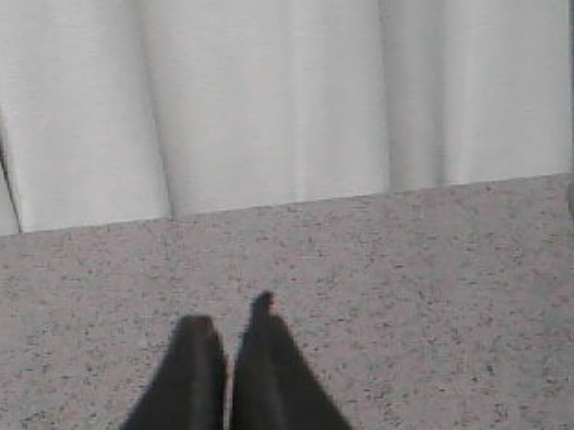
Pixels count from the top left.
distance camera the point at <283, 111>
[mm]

626

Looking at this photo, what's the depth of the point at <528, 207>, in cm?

63.1

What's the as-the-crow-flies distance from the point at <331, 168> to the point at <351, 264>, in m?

0.085

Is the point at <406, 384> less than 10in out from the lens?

no

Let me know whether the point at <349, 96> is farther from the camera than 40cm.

yes

